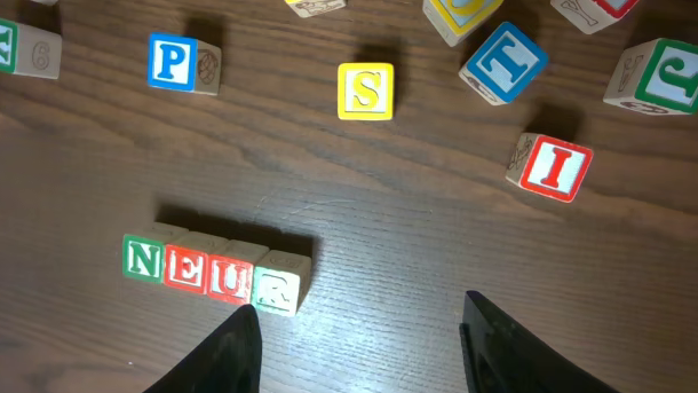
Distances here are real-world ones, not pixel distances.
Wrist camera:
Question: Compute the norm of the vector from pixel (159, 189) to pixel (500, 39).
Answer: About 237 mm.

Question: Compute the norm of the vector from pixel (34, 52) to pixel (256, 115).
Answer: About 149 mm.

Question: Compute the norm of the vector from pixel (388, 259) to pixel (20, 382).
Answer: About 339 mm.

Question: farther from camera: pixel (500, 39) than pixel (34, 52)? Return a boolean.
Answer: False

